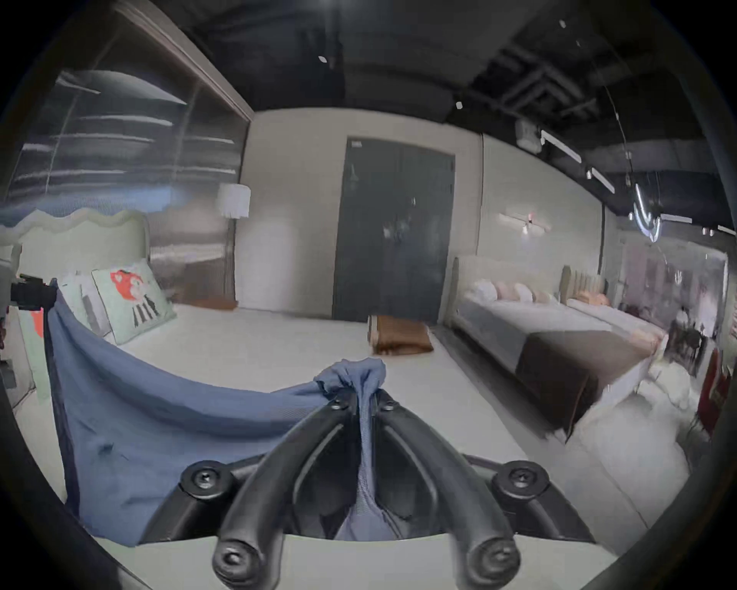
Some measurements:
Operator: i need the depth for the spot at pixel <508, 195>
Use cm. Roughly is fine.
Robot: Its depth is about 267 centimeters.
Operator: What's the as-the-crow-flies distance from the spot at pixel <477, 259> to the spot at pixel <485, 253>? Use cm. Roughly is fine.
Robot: Around 29 centimeters, point to point.
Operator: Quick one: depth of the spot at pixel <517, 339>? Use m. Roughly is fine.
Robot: 1.45 meters from the camera.
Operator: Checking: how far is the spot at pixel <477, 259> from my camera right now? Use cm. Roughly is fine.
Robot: Approximately 271 centimeters.
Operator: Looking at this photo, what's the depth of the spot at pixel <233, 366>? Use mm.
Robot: It's roughly 660 millimeters from the lens.
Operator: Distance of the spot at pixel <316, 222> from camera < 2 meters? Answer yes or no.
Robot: No
